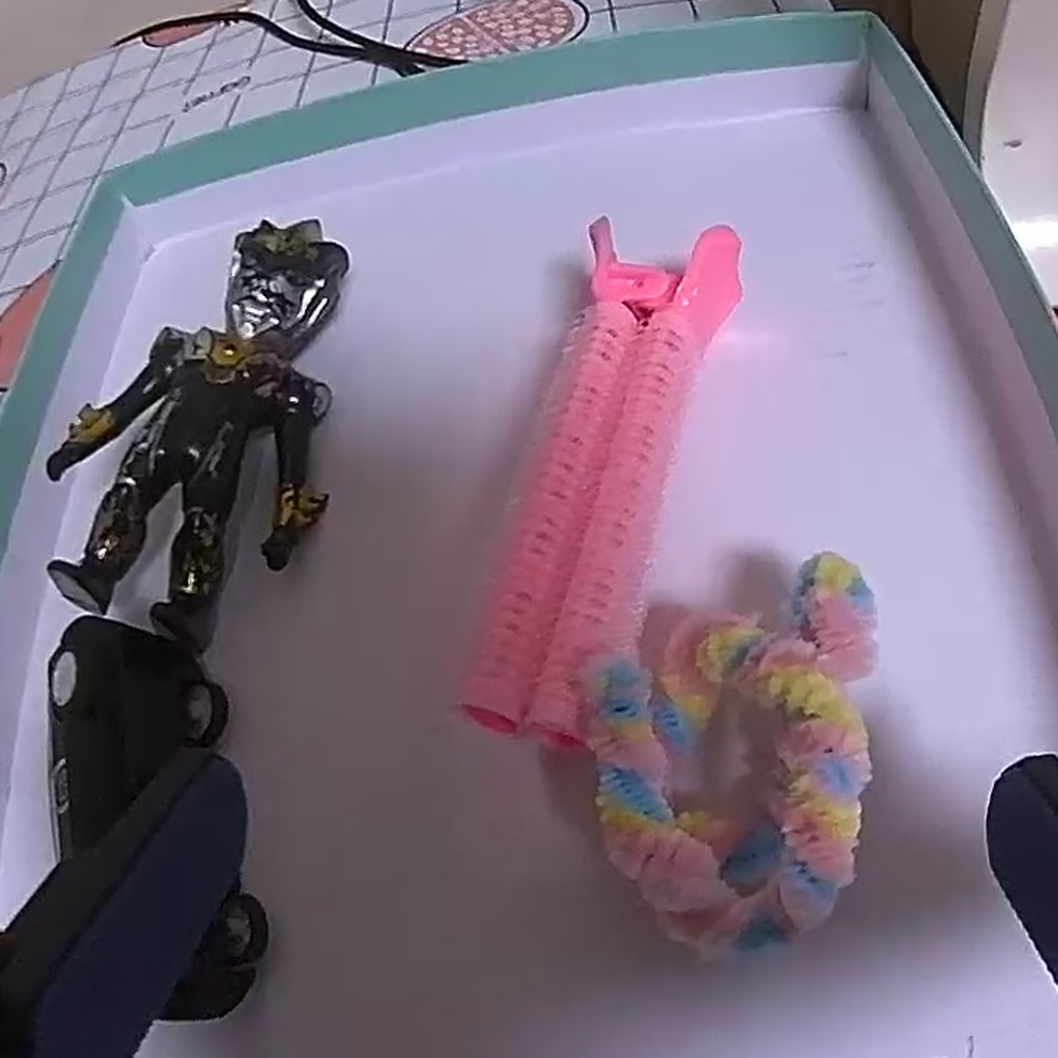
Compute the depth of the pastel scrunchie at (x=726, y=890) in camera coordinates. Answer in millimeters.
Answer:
Approx. 118 mm
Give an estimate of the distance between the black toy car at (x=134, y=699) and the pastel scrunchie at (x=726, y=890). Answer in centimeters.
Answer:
Approx. 10.7 cm
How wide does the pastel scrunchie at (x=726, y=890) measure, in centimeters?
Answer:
Approx. 4.0 cm
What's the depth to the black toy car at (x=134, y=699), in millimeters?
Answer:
Approx. 143 mm
